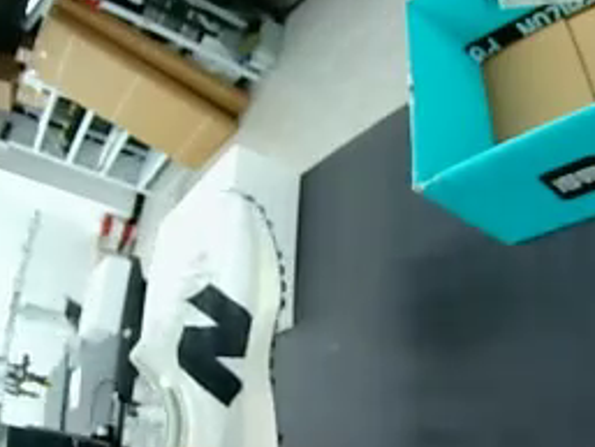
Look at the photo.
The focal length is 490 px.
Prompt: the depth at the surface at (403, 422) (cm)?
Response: 53.6 cm from the camera.

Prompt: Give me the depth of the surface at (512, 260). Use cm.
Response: About 48.9 cm from the camera.

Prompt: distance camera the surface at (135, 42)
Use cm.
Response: About 330.2 cm from the camera.

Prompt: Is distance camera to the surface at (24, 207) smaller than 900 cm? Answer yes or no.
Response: yes

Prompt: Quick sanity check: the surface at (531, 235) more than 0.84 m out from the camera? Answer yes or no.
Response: no

